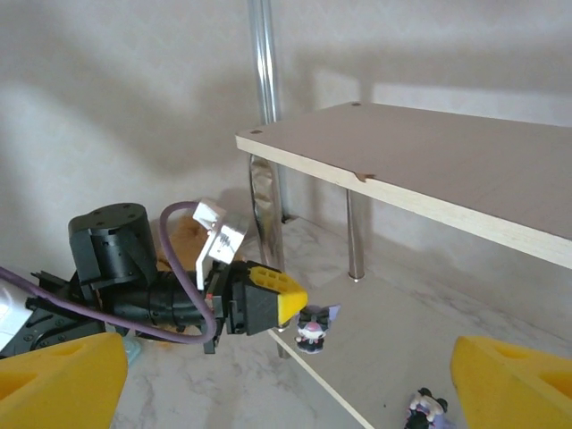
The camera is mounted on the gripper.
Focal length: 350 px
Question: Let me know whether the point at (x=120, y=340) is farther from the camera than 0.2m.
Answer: no

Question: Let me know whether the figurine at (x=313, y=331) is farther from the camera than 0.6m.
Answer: no

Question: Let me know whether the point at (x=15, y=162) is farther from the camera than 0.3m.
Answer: yes

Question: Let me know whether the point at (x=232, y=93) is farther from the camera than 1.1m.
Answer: no

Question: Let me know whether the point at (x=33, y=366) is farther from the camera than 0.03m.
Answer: yes

